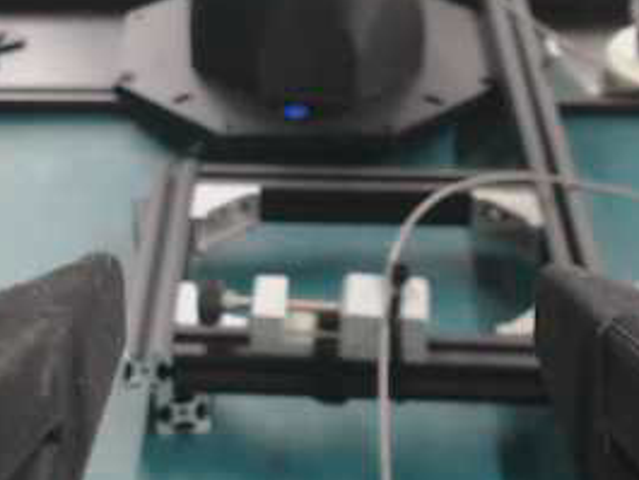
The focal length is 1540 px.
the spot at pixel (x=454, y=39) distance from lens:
85 centimetres
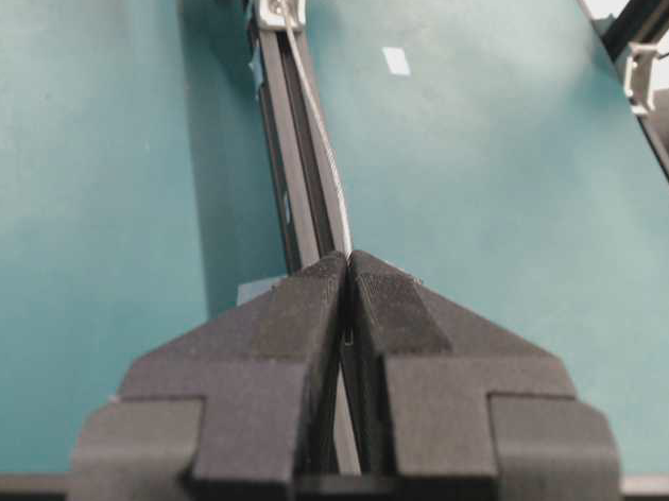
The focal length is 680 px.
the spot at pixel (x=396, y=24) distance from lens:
35 centimetres
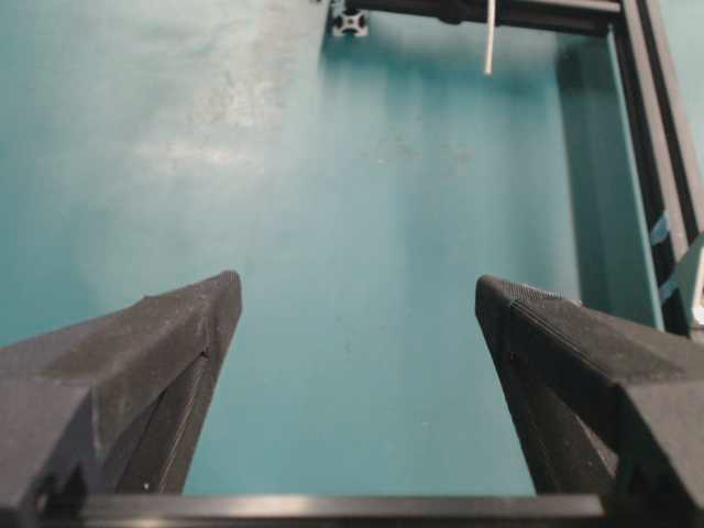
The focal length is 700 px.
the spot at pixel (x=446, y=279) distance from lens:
32 centimetres
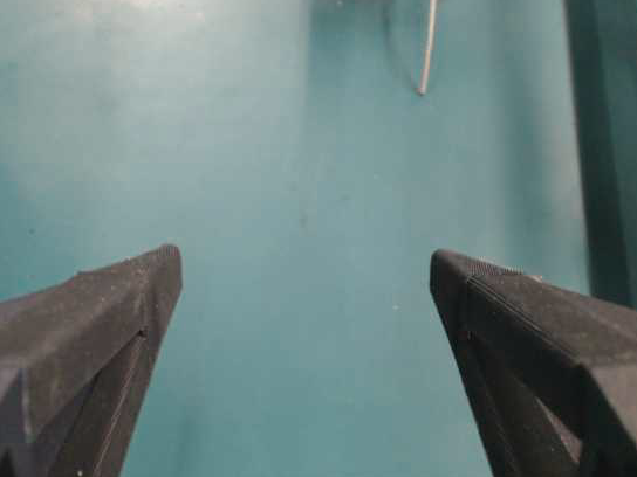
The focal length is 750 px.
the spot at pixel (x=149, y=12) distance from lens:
30 centimetres
